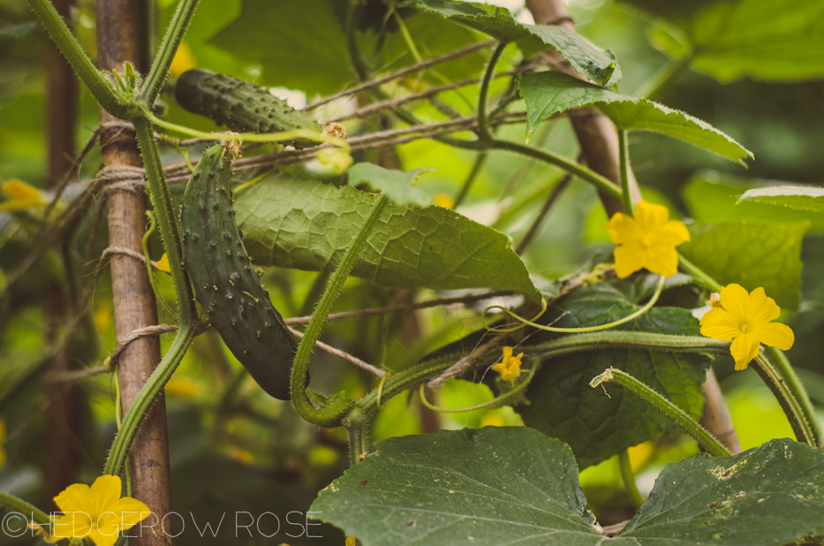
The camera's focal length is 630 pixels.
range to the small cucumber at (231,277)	281 mm
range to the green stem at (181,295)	293 mm
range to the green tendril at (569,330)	322 mm
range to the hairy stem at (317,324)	272 mm
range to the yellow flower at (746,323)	288 mm
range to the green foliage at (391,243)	307 mm
